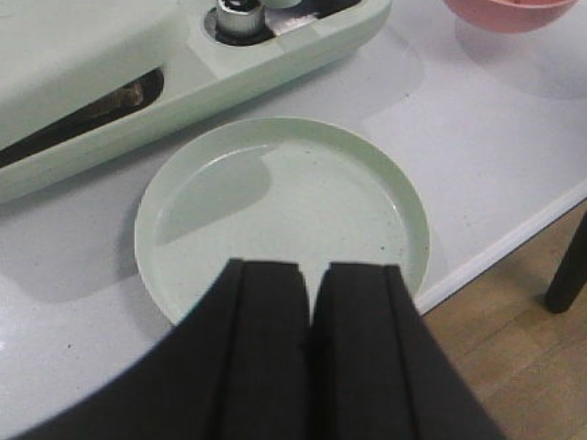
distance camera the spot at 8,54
I'd estimate 368 mm.

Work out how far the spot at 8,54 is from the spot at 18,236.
Somewhere around 121 mm.

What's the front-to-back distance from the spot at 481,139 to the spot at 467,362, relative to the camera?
The spot at 467,362 is 736 mm farther back.

